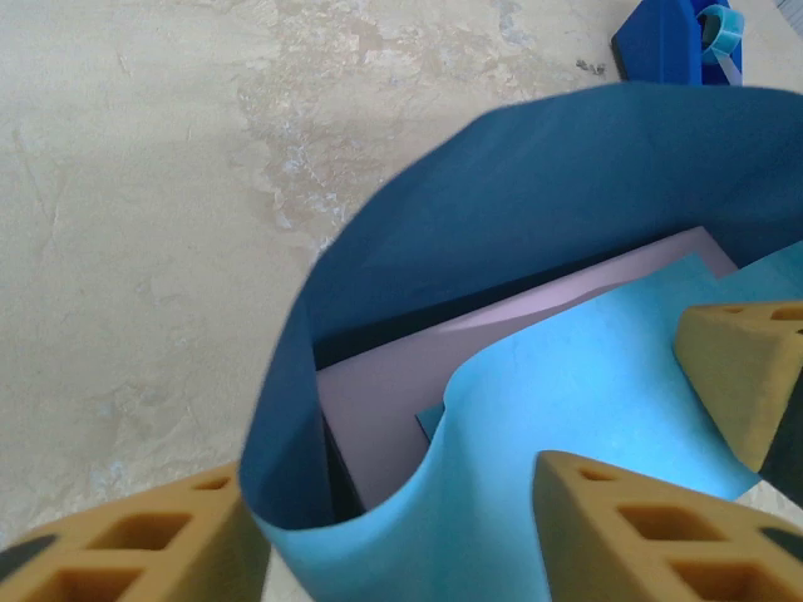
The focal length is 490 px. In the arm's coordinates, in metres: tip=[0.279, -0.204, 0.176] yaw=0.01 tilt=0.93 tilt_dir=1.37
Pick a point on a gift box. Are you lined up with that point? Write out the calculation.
Gift box: at (377, 408)
Spot straight below the gripper: (375, 484)
Gap right in the image: about 0.000 m
Gap up in the image: about 0.018 m
Image right, in the arm's axes = (cos(yaw), sin(yaw)) = (cos(0.01), sin(0.01)) = (1.000, 0.010)
Image up, in the arm's axes = (-sin(yaw), cos(yaw)) = (-0.010, 1.000)
Move = gap right * image right + gap up * image up = 0.000 * (1.000, 0.010) + 0.018 * (-0.010, 1.000) = (0.000, 0.018) m
Target = tip + move = (0.279, -0.204) + (0.000, 0.018) = (0.279, -0.186) m
Distance to move = sqrt(0.000^2 + 0.018^2) = 0.018 m
Lined up (within 0.02 m)? 0.018 < 0.02, so yes
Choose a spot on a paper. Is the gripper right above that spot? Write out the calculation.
Paper: at (563, 376)
Spot straight below the gripper: (375, 484)
Gap right in the image: about 0.048 m
Gap up in the image: about 0.028 m
Image right, in the arm's axes = (cos(yaw), sin(yaw)) = (cos(0.01), sin(0.01)) = (1.000, 0.010)
Image up, in the arm's axes = (-sin(yaw), cos(yaw)) = (-0.010, 1.000)
Move = gap right * image right + gap up * image up = 0.048 * (1.000, 0.010) + 0.028 * (-0.010, 1.000) = (0.048, 0.028) m
Target = tip + move = (0.279, -0.204) + (0.048, 0.028) = (0.327, -0.176) m
Distance to move = sqrt(0.048^2 + 0.028^2) = 0.056 m
Lined up (within 0.02 m)? 0.056 >= 0.02, so no
